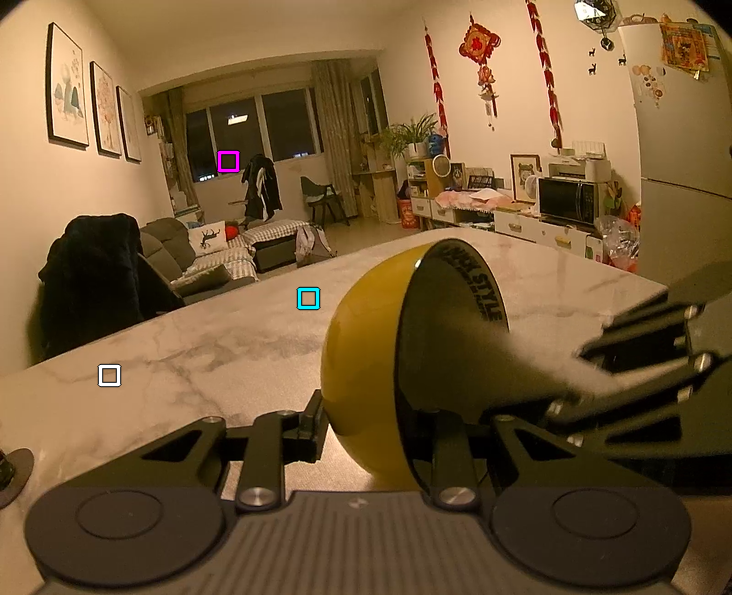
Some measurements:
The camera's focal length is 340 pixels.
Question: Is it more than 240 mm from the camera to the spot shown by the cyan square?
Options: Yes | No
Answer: Yes

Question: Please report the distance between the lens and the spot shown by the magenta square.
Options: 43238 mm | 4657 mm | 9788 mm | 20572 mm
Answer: 4657 mm

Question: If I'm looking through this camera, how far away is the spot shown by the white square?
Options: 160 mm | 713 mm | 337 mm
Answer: 337 mm

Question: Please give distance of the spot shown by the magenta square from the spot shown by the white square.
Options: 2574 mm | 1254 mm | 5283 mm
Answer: 5283 mm

